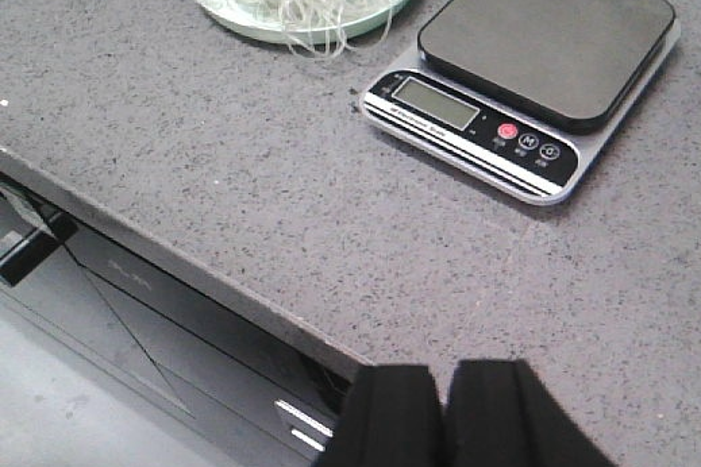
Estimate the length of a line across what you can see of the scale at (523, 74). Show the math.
Physical span ≈ 14.0 cm
Opposite edges: (443, 8), (613, 128)
Apparent span = sqrt((613 - 443)^2 + (128 - 8)^2) = 208 px
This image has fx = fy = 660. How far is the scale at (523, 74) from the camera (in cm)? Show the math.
Distance from the camera = focal length * physical span / apparent span = 660 * 14.0 / 208 = 44.4 cm
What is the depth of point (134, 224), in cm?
38.6
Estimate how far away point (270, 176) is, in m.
0.41
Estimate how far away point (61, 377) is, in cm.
125.5
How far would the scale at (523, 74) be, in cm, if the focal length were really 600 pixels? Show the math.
Distance from the camera = focal length * physical span / apparent span = 600 * 14.0 / 208 = 40.4 cm
